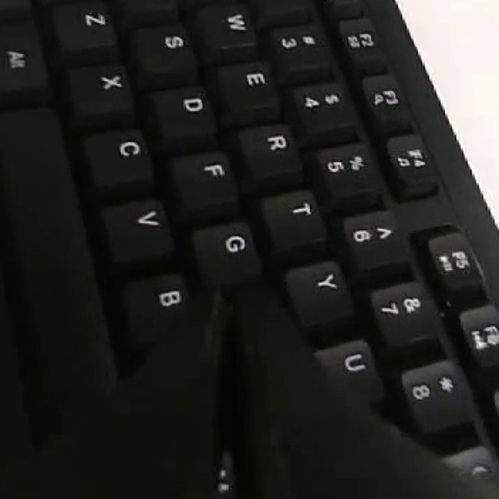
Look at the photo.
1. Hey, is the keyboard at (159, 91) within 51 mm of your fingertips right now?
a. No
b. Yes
a
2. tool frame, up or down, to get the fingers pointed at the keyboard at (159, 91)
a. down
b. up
b
